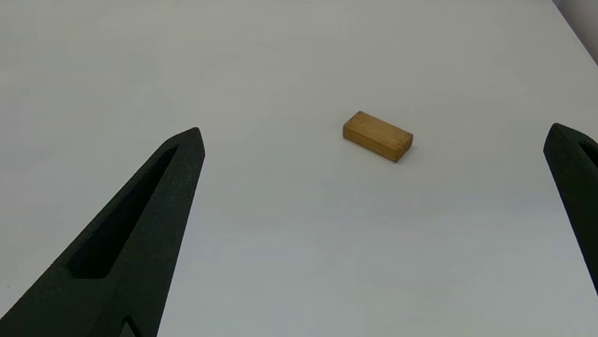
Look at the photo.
> What's the range from the camera to the point at (522, 263), in millimetres?
312mm
> What distance is there between the point at (277, 49) and the point at (526, 98), in millimetres?
291mm
> Which is closer to the camera if you compare the point at (277, 49) and the point at (526, 98)?
the point at (526, 98)
> depth from camera for the point at (51, 163)
Answer in millimetres.
414mm
> Figure out whether the point at (439, 125) or the point at (228, 42) is nearer the camera.
the point at (439, 125)
> From the point at (522, 263), how far is the point at (439, 125), in millimetres?
161mm
